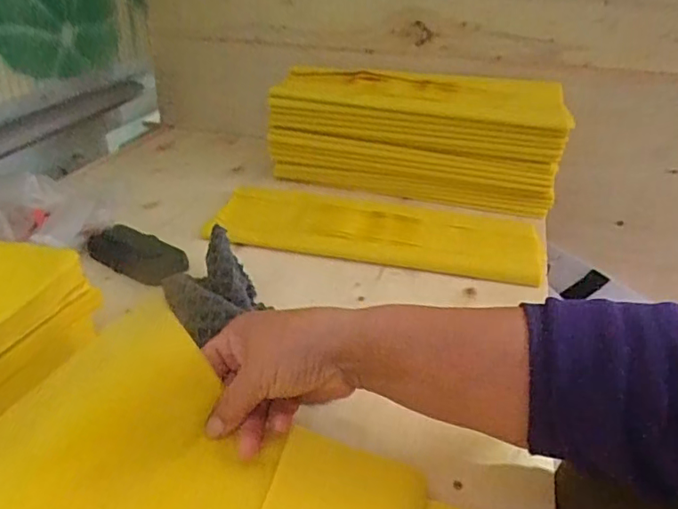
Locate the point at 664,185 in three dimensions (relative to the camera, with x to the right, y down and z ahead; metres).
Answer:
(0.475, -0.101, 0.806)

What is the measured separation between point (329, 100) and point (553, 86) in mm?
297

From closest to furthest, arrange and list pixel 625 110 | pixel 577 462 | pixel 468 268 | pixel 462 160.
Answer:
pixel 577 462 → pixel 468 268 → pixel 462 160 → pixel 625 110

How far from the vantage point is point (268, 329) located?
34.0 cm

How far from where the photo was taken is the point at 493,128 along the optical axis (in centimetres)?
67.4

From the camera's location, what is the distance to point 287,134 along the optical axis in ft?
2.420

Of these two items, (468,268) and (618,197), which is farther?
(618,197)

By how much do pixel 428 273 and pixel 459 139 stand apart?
214 millimetres

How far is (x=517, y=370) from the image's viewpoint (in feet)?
1.015

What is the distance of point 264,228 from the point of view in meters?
0.619

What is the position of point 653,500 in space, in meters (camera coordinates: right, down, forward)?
(0.173, 0.136, 0.304)

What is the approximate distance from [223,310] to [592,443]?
0.912ft

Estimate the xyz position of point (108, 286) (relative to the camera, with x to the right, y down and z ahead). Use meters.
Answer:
(-0.232, 0.033, 0.555)

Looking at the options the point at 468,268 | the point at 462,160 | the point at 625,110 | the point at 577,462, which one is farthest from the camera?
the point at 625,110

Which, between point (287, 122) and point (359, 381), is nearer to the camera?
point (359, 381)

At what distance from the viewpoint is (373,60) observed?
35.90 inches

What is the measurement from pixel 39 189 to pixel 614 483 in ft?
2.036

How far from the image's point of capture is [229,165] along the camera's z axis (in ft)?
2.721

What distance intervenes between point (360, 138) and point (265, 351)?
0.453m

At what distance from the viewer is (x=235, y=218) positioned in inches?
24.56

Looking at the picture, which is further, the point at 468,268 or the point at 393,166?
the point at 393,166

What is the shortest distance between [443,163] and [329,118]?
0.160 meters

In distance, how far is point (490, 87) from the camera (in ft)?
2.380
